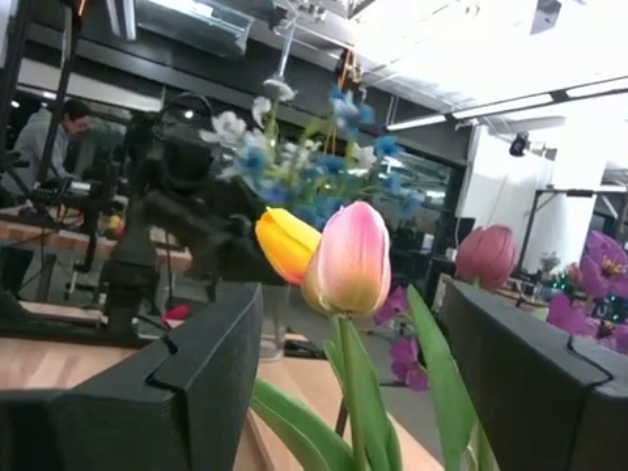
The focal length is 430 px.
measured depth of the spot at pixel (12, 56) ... 75.4 in
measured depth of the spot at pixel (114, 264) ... 27.4 in
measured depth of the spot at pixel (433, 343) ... 9.8 in
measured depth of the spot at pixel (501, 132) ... 177.7 in
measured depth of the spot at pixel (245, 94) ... 180.9 in
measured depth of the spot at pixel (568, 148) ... 151.3 in
